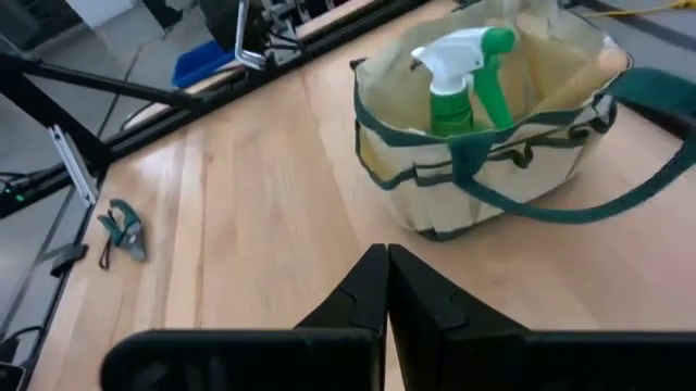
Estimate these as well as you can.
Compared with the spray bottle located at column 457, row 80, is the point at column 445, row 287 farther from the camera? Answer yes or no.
No

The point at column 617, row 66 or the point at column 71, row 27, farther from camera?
The point at column 71, row 27

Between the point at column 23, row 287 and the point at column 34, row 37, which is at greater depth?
The point at column 34, row 37

